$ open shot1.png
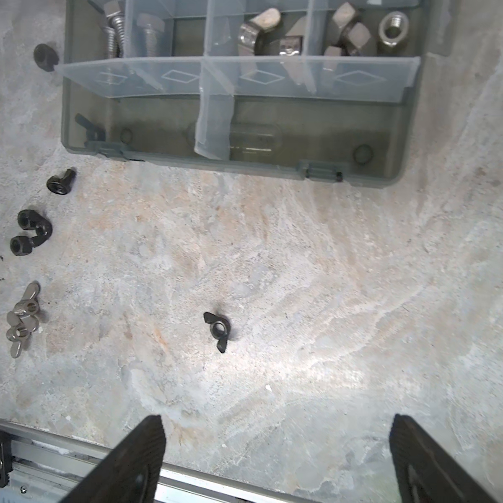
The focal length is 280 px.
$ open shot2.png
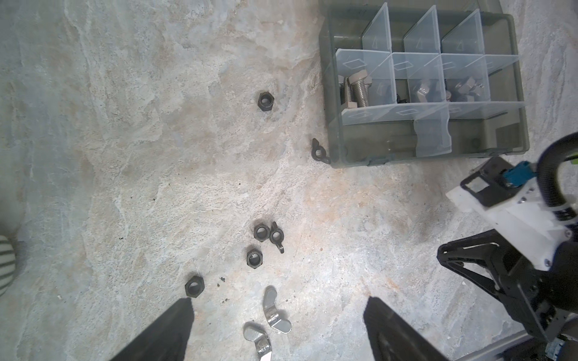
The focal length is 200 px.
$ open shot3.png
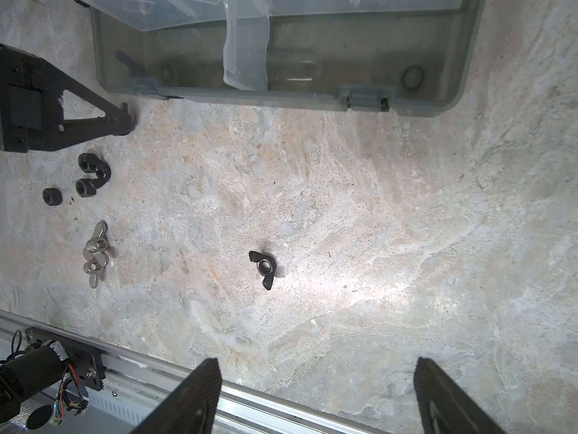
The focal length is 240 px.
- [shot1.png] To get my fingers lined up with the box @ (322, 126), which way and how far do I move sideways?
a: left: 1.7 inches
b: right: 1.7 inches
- b
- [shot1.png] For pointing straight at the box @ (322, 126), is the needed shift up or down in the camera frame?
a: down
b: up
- b
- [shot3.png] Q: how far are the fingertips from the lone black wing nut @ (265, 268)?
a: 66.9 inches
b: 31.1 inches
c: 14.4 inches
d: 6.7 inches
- d
